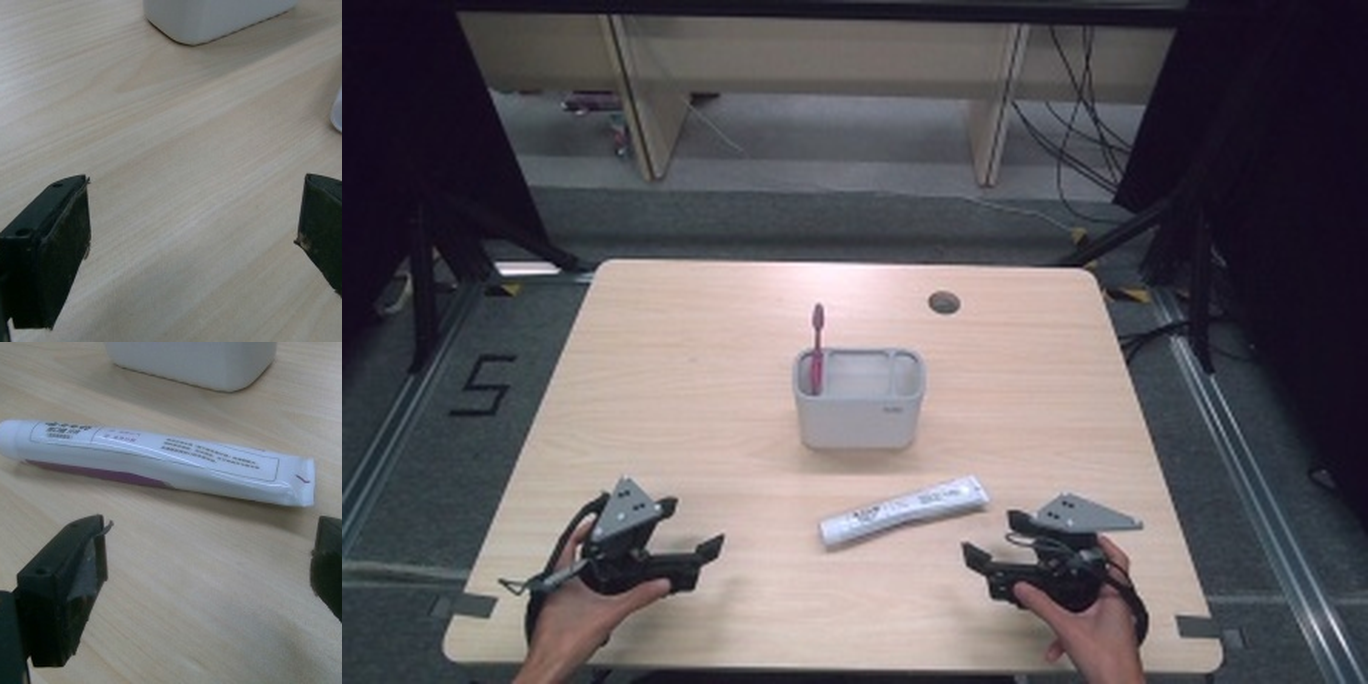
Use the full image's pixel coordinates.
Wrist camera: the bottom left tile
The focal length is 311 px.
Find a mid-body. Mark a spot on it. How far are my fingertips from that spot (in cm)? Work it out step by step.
Where the fingertips would meet: pixel (204, 530), depth ≈ 11.2 cm
Mid-body: pixel (164, 463), depth ≈ 16.7 cm
Ahead = object depth − fingertip depth = 16.7 − 11.2 = 5.5 cm
Right of the fingertips ≈ -1.7 cm
Down from the fingertips ≈ -3.3 cm
Distance = √(ahead² + right² + down²) = √(5.5² + (-1.7)² + (-3.3)²) = 6.6 cm
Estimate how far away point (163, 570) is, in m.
0.16
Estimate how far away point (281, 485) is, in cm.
15.2
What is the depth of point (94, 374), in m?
0.28
